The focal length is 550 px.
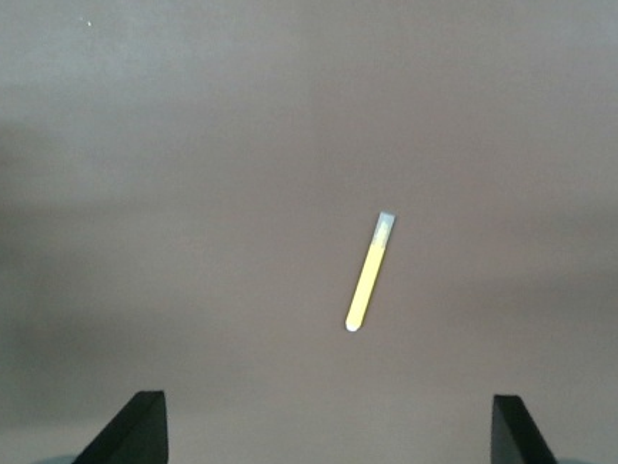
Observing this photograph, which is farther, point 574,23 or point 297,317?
point 297,317

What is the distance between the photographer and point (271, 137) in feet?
1.859

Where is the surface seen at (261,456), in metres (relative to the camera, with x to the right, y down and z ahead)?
(-0.052, 0.256, 0.651)

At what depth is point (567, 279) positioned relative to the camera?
1.858ft

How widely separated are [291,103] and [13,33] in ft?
0.929

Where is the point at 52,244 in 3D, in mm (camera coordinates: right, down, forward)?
(-270, 13, 618)

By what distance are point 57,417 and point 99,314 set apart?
0.136 metres

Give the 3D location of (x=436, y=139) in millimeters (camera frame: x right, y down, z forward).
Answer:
(129, -94, 548)

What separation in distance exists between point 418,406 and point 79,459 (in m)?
0.543

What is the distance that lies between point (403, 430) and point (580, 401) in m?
0.202

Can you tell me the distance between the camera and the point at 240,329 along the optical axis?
0.618 metres

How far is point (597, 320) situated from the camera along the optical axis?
573 millimetres

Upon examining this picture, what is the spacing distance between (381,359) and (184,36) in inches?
15.51

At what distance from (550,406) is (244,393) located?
34.3cm

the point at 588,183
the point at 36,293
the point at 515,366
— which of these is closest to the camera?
the point at 588,183

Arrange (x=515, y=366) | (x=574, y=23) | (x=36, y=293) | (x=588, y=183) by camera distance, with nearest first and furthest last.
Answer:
(x=574, y=23) → (x=588, y=183) → (x=515, y=366) → (x=36, y=293)

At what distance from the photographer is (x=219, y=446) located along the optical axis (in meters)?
0.653

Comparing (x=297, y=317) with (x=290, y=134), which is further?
(x=297, y=317)

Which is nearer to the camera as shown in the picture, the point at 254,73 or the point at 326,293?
the point at 254,73

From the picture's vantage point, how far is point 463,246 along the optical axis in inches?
22.46

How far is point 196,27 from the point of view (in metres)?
0.550

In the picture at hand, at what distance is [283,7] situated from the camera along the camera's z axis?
0.536 metres

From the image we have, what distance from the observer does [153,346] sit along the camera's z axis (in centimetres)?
63.3
